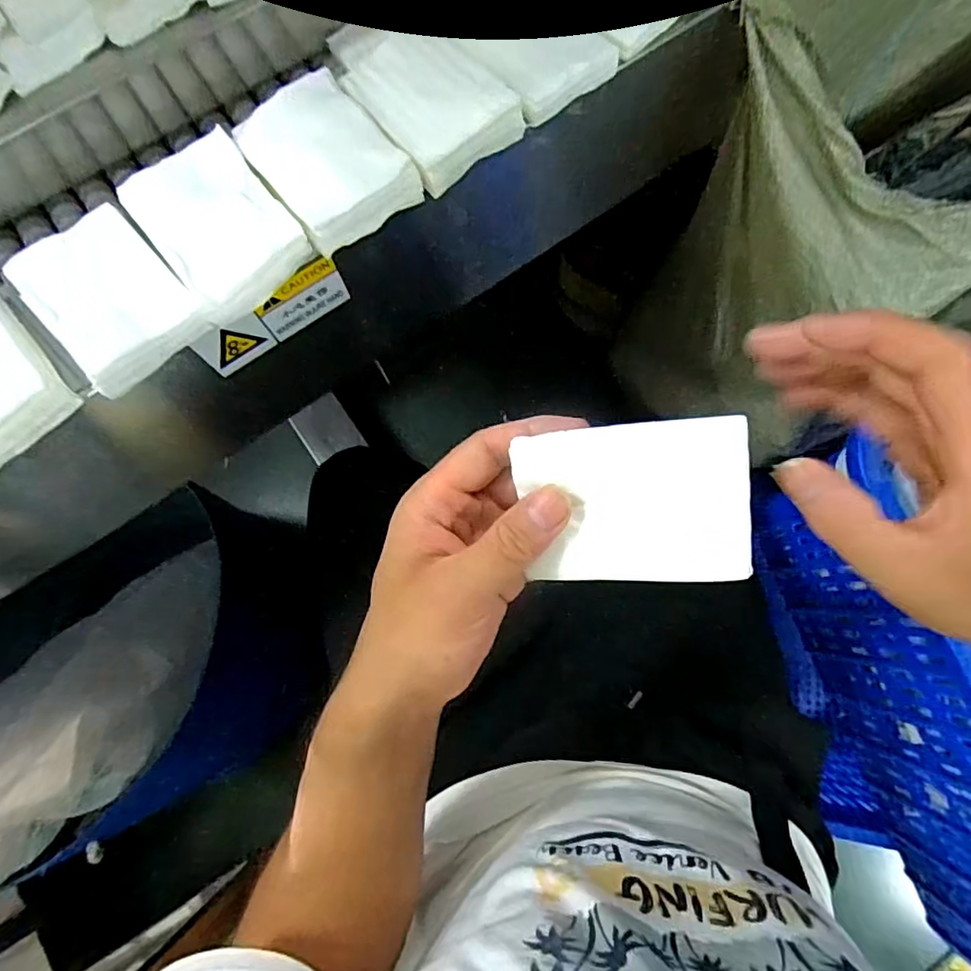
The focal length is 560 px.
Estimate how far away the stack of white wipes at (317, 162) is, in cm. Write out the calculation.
Edge pixels: (276, 92), (382, 225)
Actual span ≈ 10.4 cm
Span in the image = √((382 - 276)² + (225 - 92)²) = 170 px
Distance from the camera = focal length · actual span / span in the image = 560 · 10.4 / 170 = 34.3 cm
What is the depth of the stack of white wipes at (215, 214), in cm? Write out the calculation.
Edge pixels: (163, 159), (271, 295)
Actual span ≈ 10.6 cm
Span in the image = √((271 - 163)² + (295 - 159)²) = 174 px
Distance from the camera = focal length · actual span / span in the image = 560 · 10.6 / 174 = 34.1 cm
